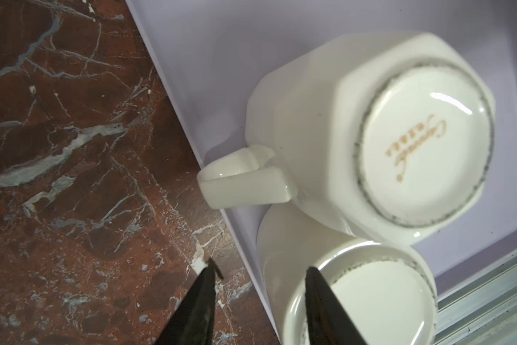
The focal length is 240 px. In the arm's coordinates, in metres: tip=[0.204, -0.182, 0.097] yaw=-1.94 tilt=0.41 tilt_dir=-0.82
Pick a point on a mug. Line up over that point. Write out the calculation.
Mug: at (371, 122)
Spot straight below the gripper: (239, 205)
Gap right in the picture ≈ 0.026 m
Gap up in the picture ≈ 0.058 m
Picture right, in the arm's axes = (cos(yaw), sin(yaw)) = (cos(-1.94), sin(-1.94)) = (-0.361, -0.933)
Picture up, in the arm's axes = (-sin(yaw), cos(yaw)) = (0.933, -0.361)
Move = gap right × picture right + gap up × picture up = 0.026 × (-0.361, -0.933) + 0.058 × (0.933, -0.361) = (0.045, -0.045) m
Goal = tip + move = (0.204, -0.182) + (0.045, -0.045) = (0.249, -0.227) m
Distance to move = √(0.045² + (-0.045)²) = 0.064 m
Lined up already (within 0.02 m)? 0.064 ≥ 0.02, so no
